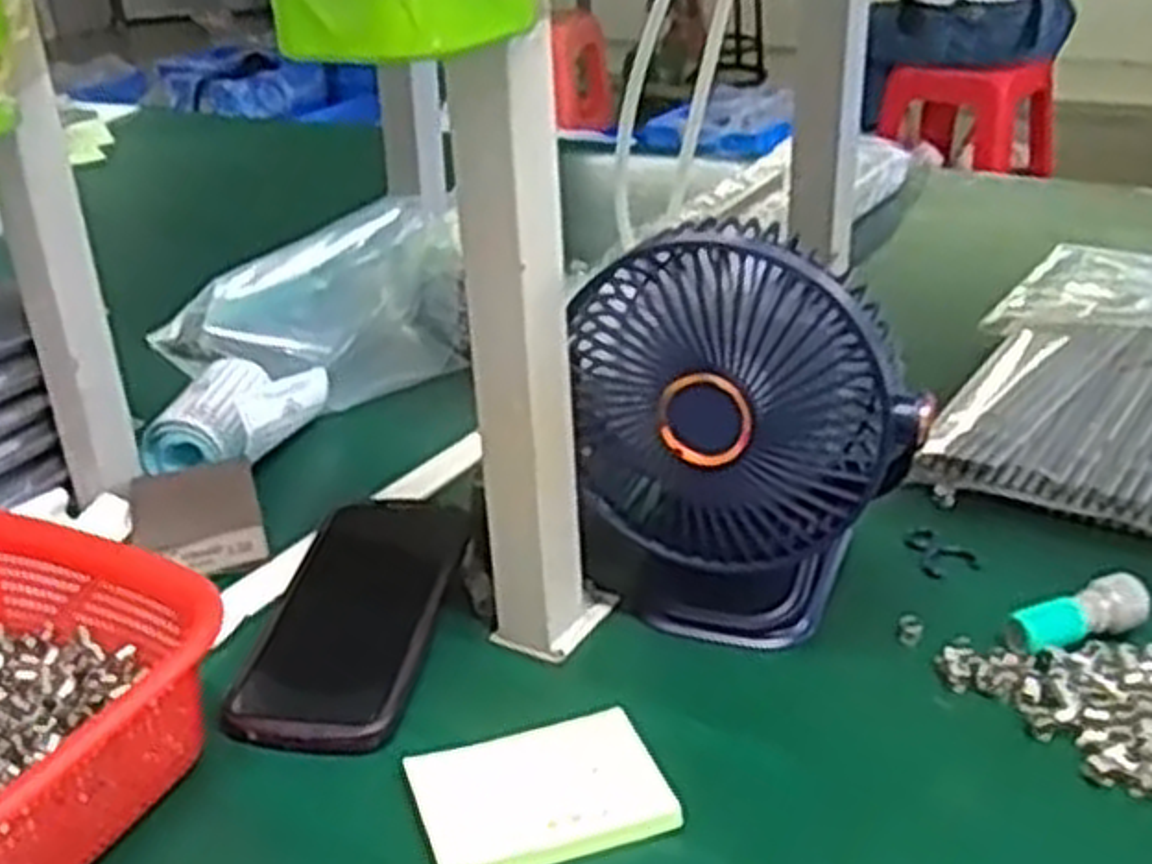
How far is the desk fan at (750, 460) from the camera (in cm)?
56.8
